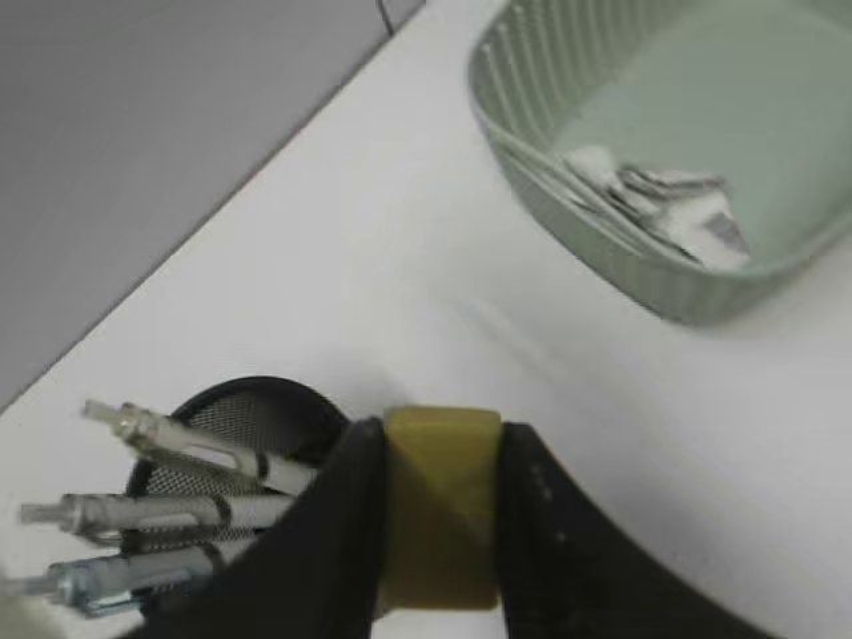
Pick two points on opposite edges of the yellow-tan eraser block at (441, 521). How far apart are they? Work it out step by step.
Actual size ≈ 3.3 cm
Opposite edges: (439, 607), (444, 409)
Size in the image = sqrt((444 - 439)^2 + (607 - 409)^2) = 198 px
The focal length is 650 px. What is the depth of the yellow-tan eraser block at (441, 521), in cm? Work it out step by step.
Distance = focal length * actual size / size in the image = 650 * 3.3 / 198 = 10.8 cm
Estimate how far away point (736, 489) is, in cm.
26.5
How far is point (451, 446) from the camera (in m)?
0.107
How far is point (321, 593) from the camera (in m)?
0.069
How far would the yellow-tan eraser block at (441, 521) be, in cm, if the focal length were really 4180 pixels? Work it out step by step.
Distance = focal length * actual size / size in the image = 4180 * 3.3 / 198 = 69.7 cm
